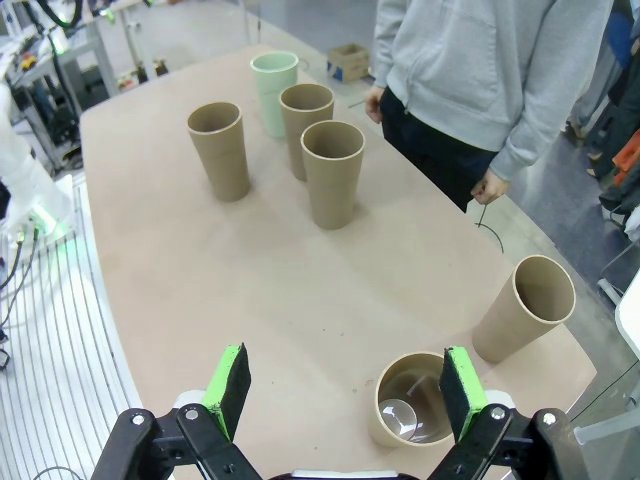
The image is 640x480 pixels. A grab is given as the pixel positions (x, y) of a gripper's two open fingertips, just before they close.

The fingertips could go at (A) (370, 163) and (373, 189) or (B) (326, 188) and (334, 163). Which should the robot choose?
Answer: B

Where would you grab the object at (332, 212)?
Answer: [[302, 172], [367, 166]]

